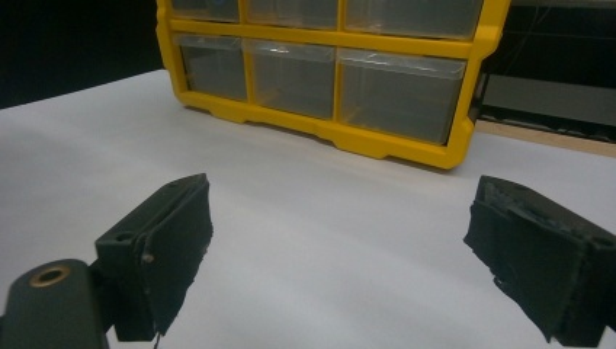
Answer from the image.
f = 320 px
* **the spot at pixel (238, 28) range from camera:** 35.6 cm
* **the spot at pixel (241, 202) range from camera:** 27.4 cm
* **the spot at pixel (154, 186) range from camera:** 29.4 cm
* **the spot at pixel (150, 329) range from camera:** 6.8 cm
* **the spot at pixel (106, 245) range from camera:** 6.2 cm
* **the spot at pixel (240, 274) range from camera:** 20.8 cm
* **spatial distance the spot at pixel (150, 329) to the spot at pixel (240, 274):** 14.4 cm
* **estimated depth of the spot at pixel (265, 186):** 29.3 cm
